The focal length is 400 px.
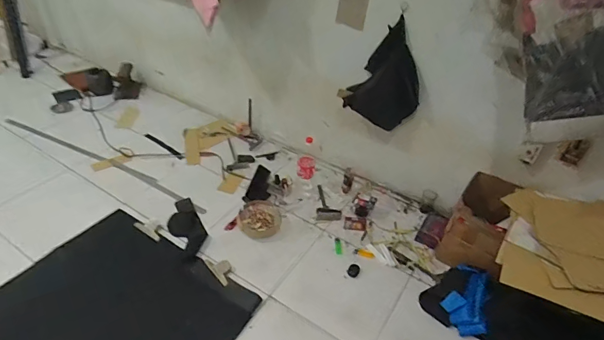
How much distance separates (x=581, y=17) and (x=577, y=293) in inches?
30.72

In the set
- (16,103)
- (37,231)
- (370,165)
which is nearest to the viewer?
(37,231)

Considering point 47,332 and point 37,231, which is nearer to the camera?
point 47,332

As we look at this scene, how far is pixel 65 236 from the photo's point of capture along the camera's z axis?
1.535 metres

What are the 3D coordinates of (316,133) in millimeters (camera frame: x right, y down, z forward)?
(72, -175, 1918)

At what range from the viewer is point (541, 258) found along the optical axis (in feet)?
4.102

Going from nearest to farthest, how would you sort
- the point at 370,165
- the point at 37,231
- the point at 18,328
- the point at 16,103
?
the point at 18,328, the point at 37,231, the point at 370,165, the point at 16,103

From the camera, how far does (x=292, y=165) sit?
200.5 cm

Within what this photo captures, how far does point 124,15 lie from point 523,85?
188.3cm

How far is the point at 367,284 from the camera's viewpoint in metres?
1.514

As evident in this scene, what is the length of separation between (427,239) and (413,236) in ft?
0.197

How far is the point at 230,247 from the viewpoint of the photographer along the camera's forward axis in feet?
5.195

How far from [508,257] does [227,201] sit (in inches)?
44.08

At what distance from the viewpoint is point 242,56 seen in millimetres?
1863

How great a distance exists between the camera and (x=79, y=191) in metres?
1.715

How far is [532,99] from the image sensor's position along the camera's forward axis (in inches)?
42.95

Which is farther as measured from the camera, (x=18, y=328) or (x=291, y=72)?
(x=291, y=72)

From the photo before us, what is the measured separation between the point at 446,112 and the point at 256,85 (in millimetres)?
896

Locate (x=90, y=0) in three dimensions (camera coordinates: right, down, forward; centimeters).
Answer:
(-113.7, -91.1, 213.2)

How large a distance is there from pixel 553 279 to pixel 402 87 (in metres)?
0.810

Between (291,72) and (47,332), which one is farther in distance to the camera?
(291,72)

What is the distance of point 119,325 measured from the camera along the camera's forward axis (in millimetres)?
1403

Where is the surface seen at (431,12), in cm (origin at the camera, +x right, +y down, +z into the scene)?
(44.3, -53.9, 135.4)
